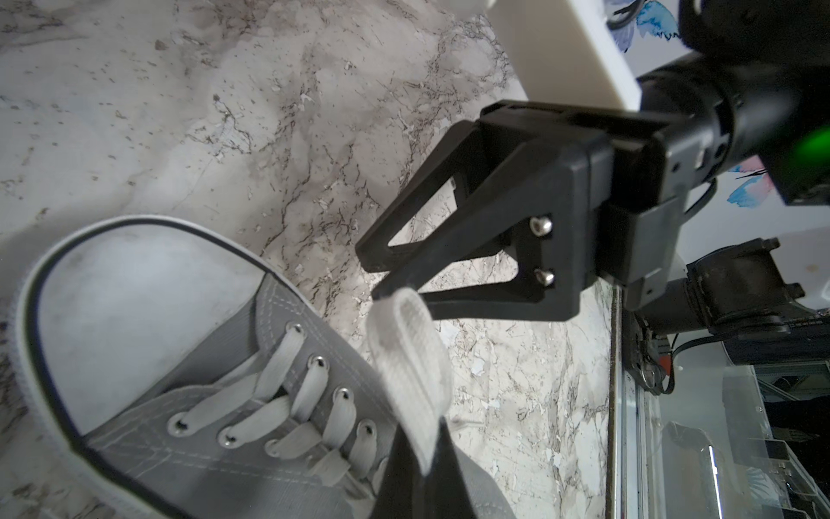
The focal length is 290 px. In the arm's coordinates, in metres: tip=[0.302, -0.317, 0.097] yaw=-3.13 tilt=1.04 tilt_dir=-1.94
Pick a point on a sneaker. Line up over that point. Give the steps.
Sneaker: at (205, 404)
Spot straight below the gripper: (375, 426)
Gap right in the picture: about -0.061 m
Gap up in the picture: about 0.007 m
Picture right, in the arm's axes = (cos(yaw), sin(yaw)) = (cos(-3.13), sin(-3.13)) = (-1.000, -0.012)
Picture up, in the arm's axes = (-sin(yaw), cos(yaw)) = (0.012, -1.000)
Move = gap right * picture right + gap up * picture up = -0.061 * (-1.000, -0.012) + 0.007 * (0.012, -1.000) = (0.061, -0.006) m
Goal = tip + move = (0.302, -0.317) + (0.061, -0.006) = (0.363, -0.323) m
Distance to move = sqrt(0.061^2 + (-0.006)^2) = 0.061 m
Lined up already (within 0.02 m)? 0.061 >= 0.02, so no
